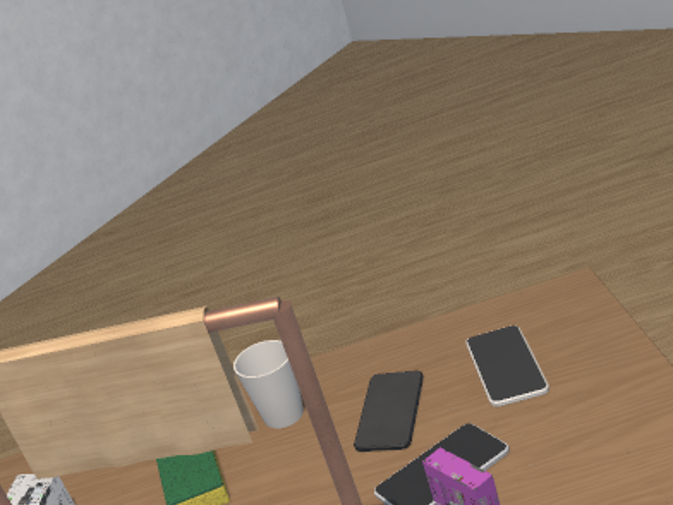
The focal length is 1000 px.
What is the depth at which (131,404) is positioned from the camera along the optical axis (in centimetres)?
90.0

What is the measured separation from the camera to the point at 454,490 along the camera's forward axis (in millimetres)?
1052

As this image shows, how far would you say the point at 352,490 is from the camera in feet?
3.112

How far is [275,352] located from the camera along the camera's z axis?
1329 millimetres

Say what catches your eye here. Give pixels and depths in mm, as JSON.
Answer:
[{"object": "phone", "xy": [507, 366], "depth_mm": 1294}, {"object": "box", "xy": [466, 495], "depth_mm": 1037}]

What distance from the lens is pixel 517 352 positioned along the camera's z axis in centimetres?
131.3

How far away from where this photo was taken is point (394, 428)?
1246 mm

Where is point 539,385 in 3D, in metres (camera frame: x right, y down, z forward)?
(0.243, 0.163, 1.247)

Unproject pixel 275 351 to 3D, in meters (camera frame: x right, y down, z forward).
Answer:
(-0.081, 0.132, 1.328)

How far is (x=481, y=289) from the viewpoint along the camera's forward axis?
2.946 metres

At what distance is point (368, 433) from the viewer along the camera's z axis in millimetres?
1250
